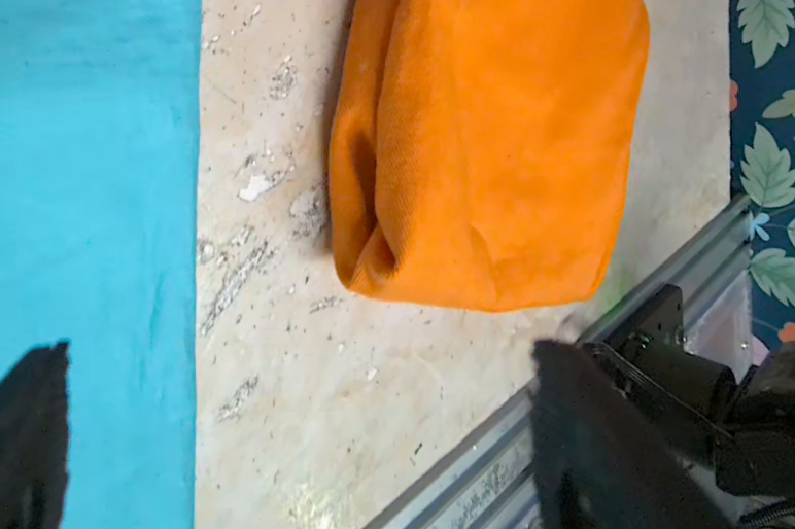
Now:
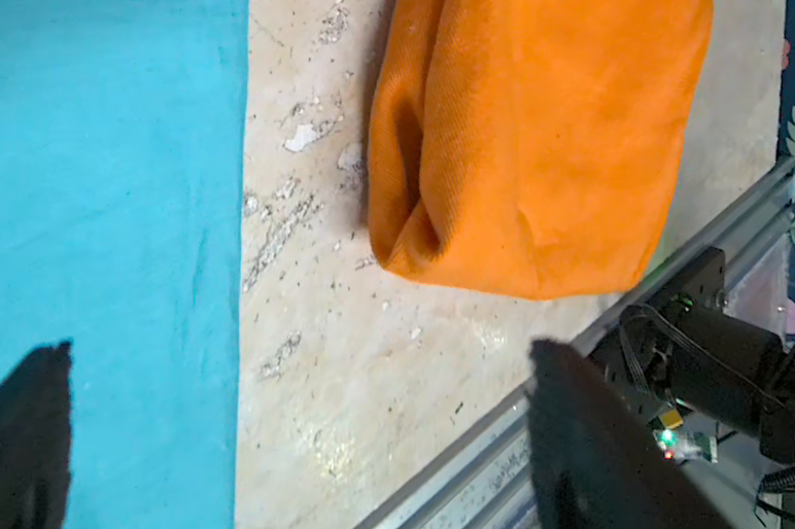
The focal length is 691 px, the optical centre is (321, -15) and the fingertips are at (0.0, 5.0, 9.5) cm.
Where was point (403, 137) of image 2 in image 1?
[359, 165]
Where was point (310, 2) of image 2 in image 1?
[260, 62]
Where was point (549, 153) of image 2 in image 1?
[500, 173]
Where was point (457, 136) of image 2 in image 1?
[406, 162]
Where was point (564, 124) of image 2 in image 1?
[514, 144]
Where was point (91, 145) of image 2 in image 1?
[53, 198]
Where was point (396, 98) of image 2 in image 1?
[352, 129]
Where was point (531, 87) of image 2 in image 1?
[479, 113]
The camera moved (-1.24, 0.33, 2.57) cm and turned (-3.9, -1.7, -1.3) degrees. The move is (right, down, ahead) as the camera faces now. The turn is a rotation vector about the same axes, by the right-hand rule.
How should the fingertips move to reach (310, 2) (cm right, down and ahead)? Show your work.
Same point in image 1: (260, 62)
Lens distortion: small
With the camera's turn undone = (260, 62) rotated by (3.9, 1.7, 1.3) degrees = (280, 13)
Disparity in x = 280 − 310 = -30 px
Pixels from centre = 280 − 321 = -41 px
Depth = (focal length × move right − pixels from centre × move ahead) ÷ disparity = (691 × (-1.24) − (-41) × 2.57) ÷ (-30) = (-856.84 − (-105.37)) ÷ (-30) = -751.47 ÷ (-30) = 25.0 cm
Right of the camera = (x − centre x) × depth ÷ focal length = (310 − 321) × 25.0 ÷ 691 = -0.4 cm
Down from the camera = (y − centre y) × depth ÷ focal length = (2 − (-15)) × 25.0 ÷ 691 = 0.6 cm
Offset = (right, down, depth) − fingertips = (-0.4, 0.6, 25.0) − (0.0, 5.0, 9.5) = (-0.4, -4.4, 15.5) cm
Between the fingers? no
